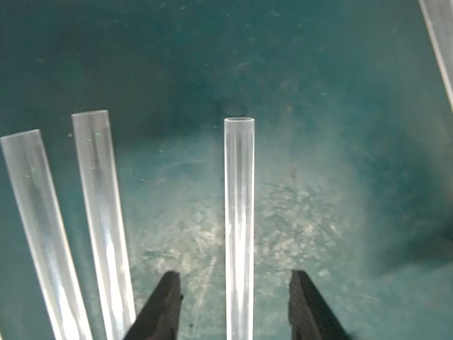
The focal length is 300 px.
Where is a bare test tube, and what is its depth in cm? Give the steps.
Pixel: (91, 125)
Edge pixels: (90, 234), (123, 229)
Span in pixels = √((123 - 90)² + (234 - 229)²) = 33 px
Actual span ≈ 1.6 cm
Depth = focal length · actual span / span in pixels = 300 · 1.6 / 33 = 14.5 cm
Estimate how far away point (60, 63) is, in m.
0.140
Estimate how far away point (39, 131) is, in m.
0.141
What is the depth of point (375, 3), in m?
0.158
